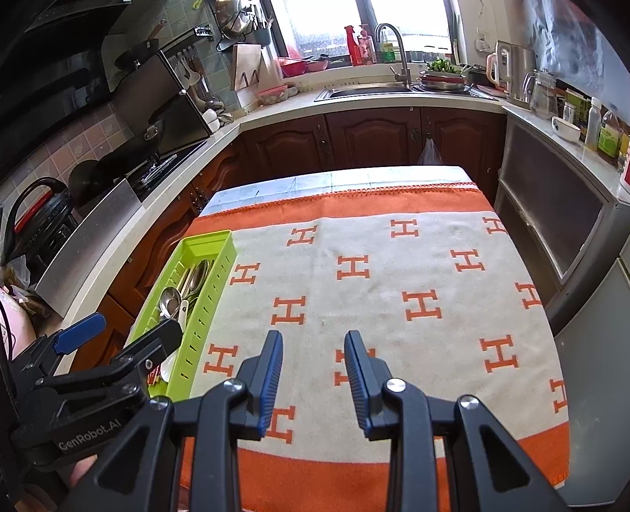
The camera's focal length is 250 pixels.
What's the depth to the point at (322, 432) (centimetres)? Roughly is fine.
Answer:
21 cm, roughly.
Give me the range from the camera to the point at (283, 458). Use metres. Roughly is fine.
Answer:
The point at (283, 458) sits about 0.19 m away.
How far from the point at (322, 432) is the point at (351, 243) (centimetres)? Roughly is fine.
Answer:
Roughly 28 cm in a straight line.
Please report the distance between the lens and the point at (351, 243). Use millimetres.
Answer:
About 398 mm.
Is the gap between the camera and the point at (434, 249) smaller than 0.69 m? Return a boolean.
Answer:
True
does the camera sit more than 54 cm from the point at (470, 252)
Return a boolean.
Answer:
False
